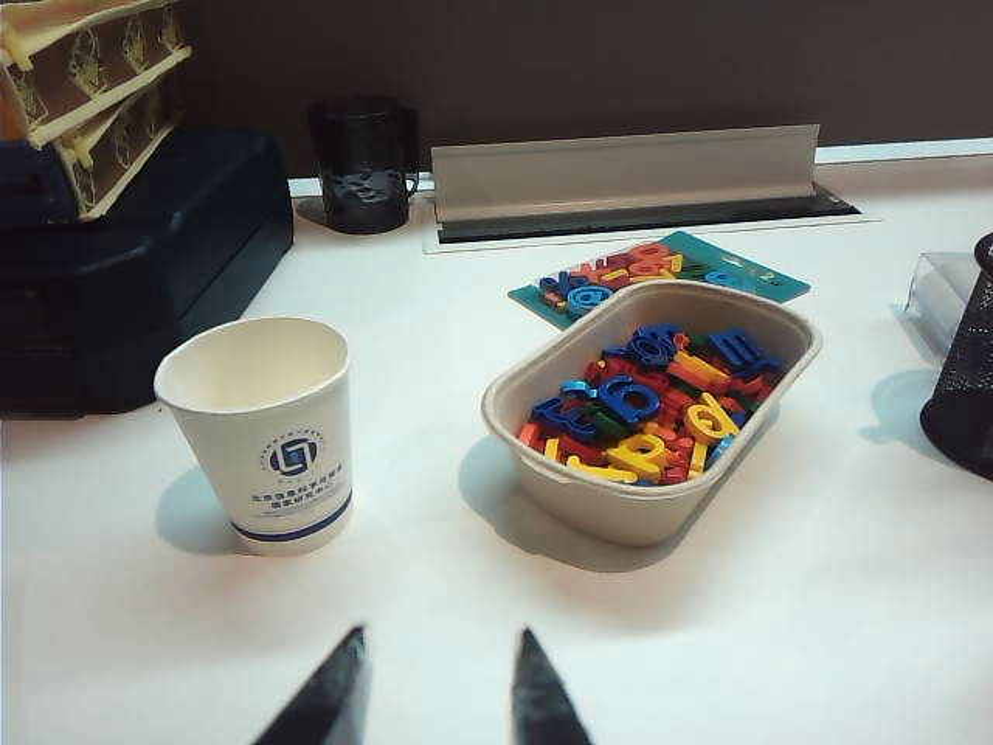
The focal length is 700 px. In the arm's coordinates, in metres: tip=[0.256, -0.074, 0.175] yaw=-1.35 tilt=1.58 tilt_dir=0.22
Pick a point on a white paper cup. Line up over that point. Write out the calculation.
White paper cup: pixel (253, 388)
Going straight down, the gripper lands: below the picture
Error right in the picture: about -0.113 m
Error up in the picture: about 0.209 m
Picture right, in the arm's axes = (cos(yaw), sin(yaw)) = (cos(-1.35), sin(-1.35)) = (0.219, -0.976)
Picture up, in the arm's axes = (-sin(yaw), cos(yaw)) = (0.976, 0.219)
Move = error right * picture right + error up * picture up = -0.113 * (0.219, -0.976) + 0.209 * (0.976, 0.219) = (0.179, 0.156) m
Target = tip + move = (0.256, -0.074) + (0.179, 0.156) = (0.435, 0.082) m
Length of the move = sqrt(0.179^2 + 0.156^2) = 0.237 m
Already lined up (within 0.02 m)? 0.237 >= 0.02, so no
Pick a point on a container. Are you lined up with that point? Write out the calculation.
Container: pixel (618, 512)
Going straight down, the gripper lands: below the picture
Error right in the picture: about 0.046 m
Error up in the picture: about 0.158 m
Picture right, in the arm's axes = (cos(yaw), sin(yaw)) = (cos(-1.35), sin(-1.35)) = (0.219, -0.976)
Picture up, in the arm's axes = (-sin(yaw), cos(yaw)) = (0.976, 0.219)
Move = error right * picture right + error up * picture up = 0.046 * (0.219, -0.976) + 0.158 * (0.976, 0.219) = (0.164, -0.010) m
Target = tip + move = (0.256, -0.074) + (0.164, -0.010) = (0.420, -0.084) m
Length of the move = sqrt(0.164^2 + (-0.010)^2) = 0.164 m
Lined up (within 0.02 m)? 0.164 >= 0.02, so no
